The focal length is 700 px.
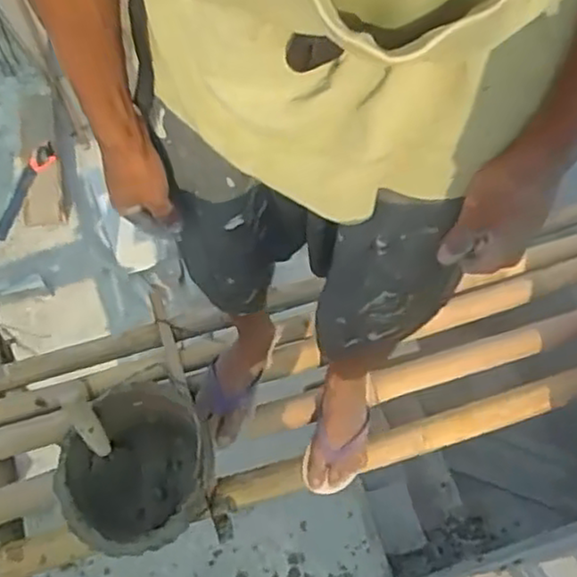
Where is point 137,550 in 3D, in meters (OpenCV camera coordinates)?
(-0.224, 0.389, 1.037)

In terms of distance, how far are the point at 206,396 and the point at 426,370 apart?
0.45 metres

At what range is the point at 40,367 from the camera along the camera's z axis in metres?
1.38

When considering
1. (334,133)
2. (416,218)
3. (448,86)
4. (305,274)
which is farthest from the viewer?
(305,274)

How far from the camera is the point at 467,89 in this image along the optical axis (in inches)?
20.36

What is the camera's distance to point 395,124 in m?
0.55

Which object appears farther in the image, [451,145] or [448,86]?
[451,145]

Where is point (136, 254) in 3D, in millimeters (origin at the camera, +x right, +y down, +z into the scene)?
(-613, -137, 2804)

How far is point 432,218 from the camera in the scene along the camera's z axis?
0.65 metres

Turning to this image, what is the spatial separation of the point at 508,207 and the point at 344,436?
699 mm

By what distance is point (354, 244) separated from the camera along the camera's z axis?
72.1 centimetres

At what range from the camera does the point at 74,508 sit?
3.564 ft

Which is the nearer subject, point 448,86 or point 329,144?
point 448,86

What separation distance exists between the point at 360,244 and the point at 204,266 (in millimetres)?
238

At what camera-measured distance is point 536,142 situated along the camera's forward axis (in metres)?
0.54

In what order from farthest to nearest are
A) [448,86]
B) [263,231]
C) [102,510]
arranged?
[102,510]
[263,231]
[448,86]

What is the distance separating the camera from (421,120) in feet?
1.79

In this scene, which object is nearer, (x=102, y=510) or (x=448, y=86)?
(x=448, y=86)

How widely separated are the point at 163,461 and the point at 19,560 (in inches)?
11.48

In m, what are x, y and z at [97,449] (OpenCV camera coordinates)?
(-0.306, 0.257, 1.117)

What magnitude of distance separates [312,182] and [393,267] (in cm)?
17.1

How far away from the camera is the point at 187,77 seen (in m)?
0.58

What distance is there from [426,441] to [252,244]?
701 mm
